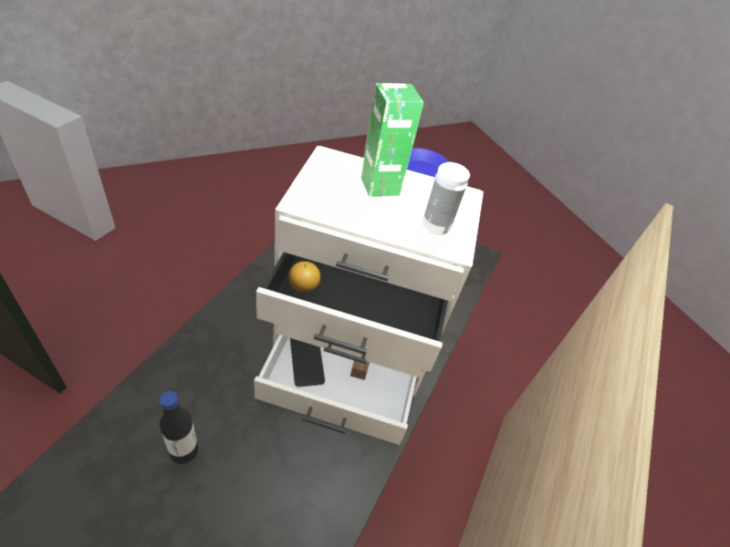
Operator: how far is it the jar located at (445, 199) to the bottle located at (177, 429)
[A] 35 cm [B] 68 cm
Robot: B
Operator: Guess how far pixel (469, 376) is from the lens.
[A] 97 cm [B] 237 cm [C] 152 cm [D] 62 cm
Robot: B
Operator: Out of the phone located at (307, 364) and the box located at (390, 139), which one is the farther away?
[A] the box [B] the phone
Robot: B
Operator: Tell me which of the bottle located at (177, 429) and pixel (292, 377) sits nearer to the lens.
[A] pixel (292, 377) [B] the bottle located at (177, 429)
Robot: B
Operator: What distance separates pixel (650, 510) from pixel (421, 426)?
[A] 58 cm [B] 102 cm
Robot: B
Operator: depth of the jar located at (445, 199)
[A] 166 cm [B] 87 cm [C] 45 cm
Robot: B
Operator: What distance separates the box located at (390, 139) from the phone located at (307, 364)?
[A] 62 cm [B] 42 cm [C] 19 cm [D] 28 cm
Robot: A
